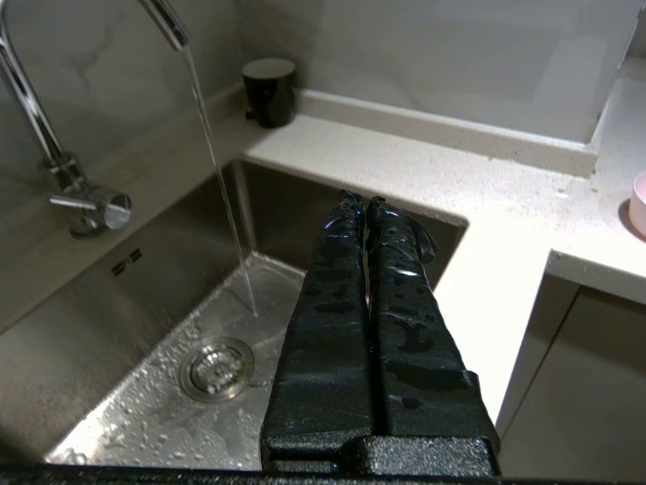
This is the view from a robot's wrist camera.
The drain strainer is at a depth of 677 mm.
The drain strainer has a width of 113 mm.
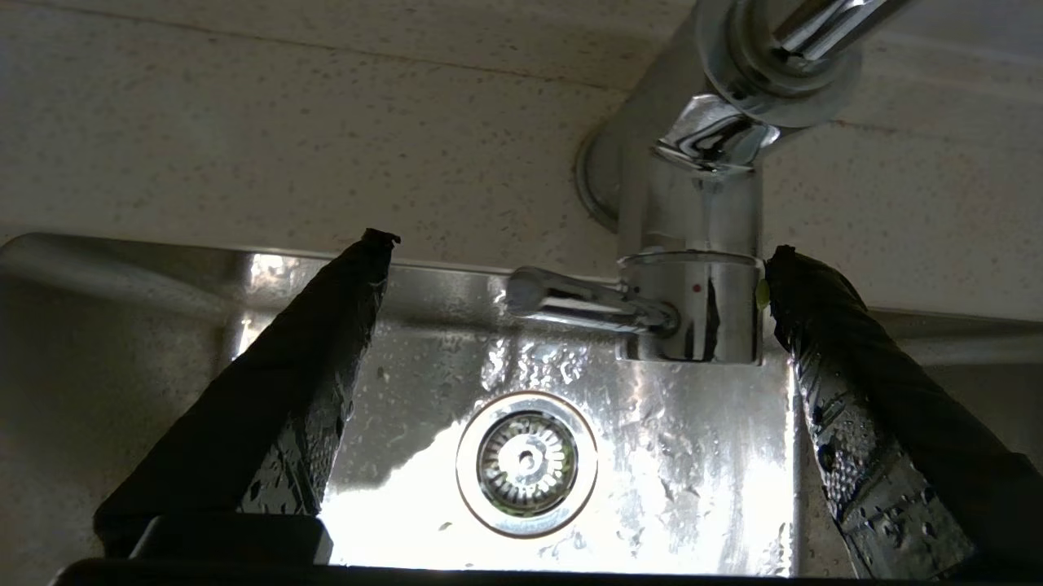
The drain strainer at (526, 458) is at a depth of 435 mm.
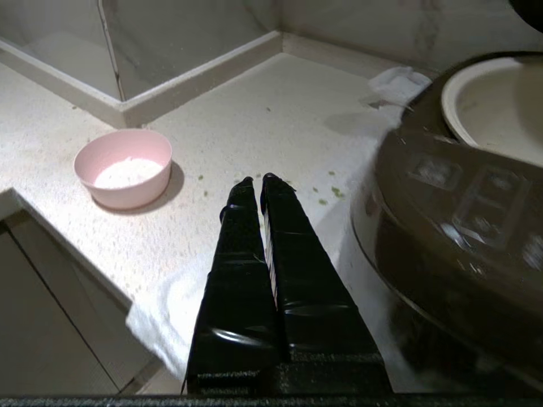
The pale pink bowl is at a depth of 498 mm.
